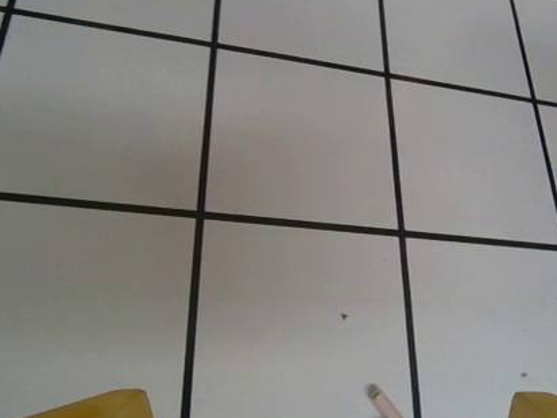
Operator: Is the distance from the camera to the surface at (302,30) greater than the distance to the surface at (26,112)? True or false?
Robot: true
Operator: Say which is more distant from the camera: the surface at (281,58) or the surface at (60,142).
Robot: the surface at (281,58)
Operator: Find the distance between the surface at (97,286) and the camera. Roughly is fine. Say it as you would aloud.
Robot: two hundred twenty-six millimetres
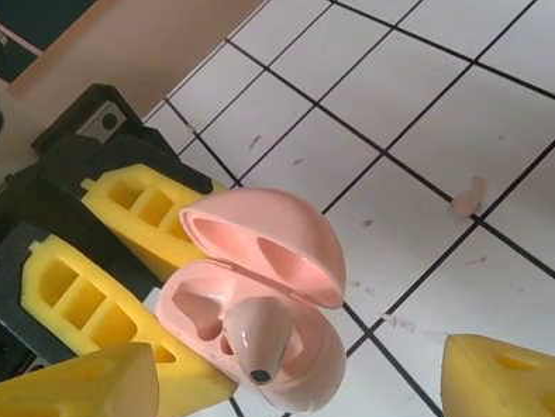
Operator: Is the distance from the camera to the surface at (420,148) greater than the distance to the surface at (116,62)? True or false?
Robot: false
Operator: Say which is more distant from the camera: the surface at (450,37) or the surface at (486,368).
Robot: the surface at (450,37)
Operator: Find the distance between the surface at (347,64) and the camera. Roughly is fine. Say it as you would aloud.
Robot: five hundred five millimetres
